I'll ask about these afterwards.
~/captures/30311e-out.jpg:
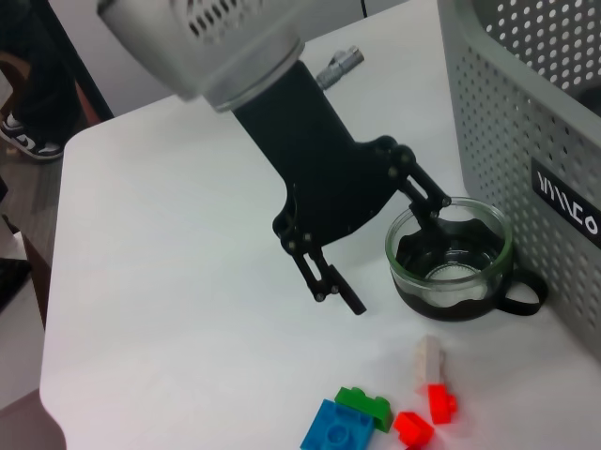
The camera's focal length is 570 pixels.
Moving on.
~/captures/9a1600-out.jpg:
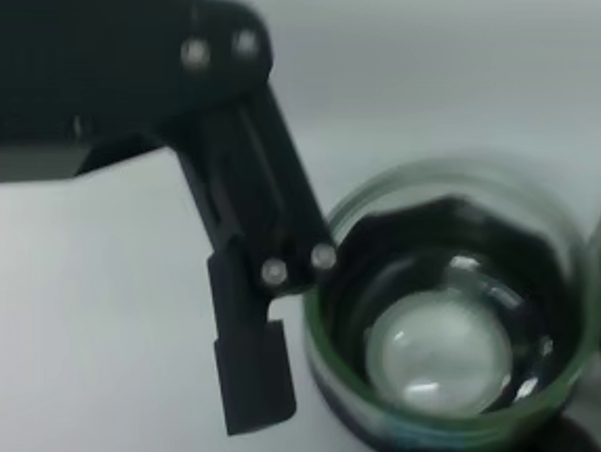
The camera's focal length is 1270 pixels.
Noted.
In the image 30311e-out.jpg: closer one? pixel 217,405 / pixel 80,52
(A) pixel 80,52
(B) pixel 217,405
(B) pixel 217,405
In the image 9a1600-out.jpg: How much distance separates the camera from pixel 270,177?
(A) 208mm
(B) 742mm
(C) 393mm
(A) 208mm
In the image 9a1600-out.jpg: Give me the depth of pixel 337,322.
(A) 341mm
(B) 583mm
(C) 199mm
(A) 341mm
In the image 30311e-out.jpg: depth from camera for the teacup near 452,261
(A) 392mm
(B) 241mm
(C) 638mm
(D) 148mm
(A) 392mm
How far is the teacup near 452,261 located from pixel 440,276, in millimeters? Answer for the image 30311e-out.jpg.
13mm
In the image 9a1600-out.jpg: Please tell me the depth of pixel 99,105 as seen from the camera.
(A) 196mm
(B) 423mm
(A) 196mm
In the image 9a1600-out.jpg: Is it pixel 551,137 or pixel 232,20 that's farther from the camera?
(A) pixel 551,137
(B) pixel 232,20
(A) pixel 551,137
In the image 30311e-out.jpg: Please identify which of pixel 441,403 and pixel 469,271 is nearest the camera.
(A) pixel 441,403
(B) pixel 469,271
(A) pixel 441,403
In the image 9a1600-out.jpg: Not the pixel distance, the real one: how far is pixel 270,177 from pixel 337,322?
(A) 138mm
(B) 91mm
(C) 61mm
(A) 138mm
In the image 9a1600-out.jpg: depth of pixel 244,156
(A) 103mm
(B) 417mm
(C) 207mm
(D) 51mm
(C) 207mm
